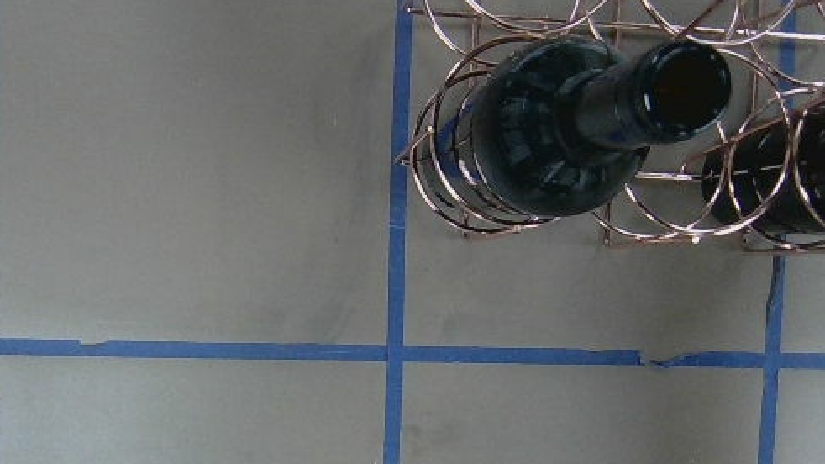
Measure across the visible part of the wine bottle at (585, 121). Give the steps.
Physical size: about 6.5 cm
Endpoints: (529, 46), (629, 180)
Size in pixels = sqrt((629 - 529)^2 + (180 - 46)^2) = 167 px
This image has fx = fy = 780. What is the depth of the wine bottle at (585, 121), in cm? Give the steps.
Distance = focal length * physical size / size in pixels = 780 * 6.5 / 167 = 30.4 cm
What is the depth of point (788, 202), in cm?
38.9
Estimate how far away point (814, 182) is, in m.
0.36
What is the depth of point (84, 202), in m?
0.46
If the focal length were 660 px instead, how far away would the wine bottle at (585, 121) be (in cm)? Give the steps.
Distance = focal length * physical size / size in pixels = 660 * 6.5 / 167 = 25.7 cm
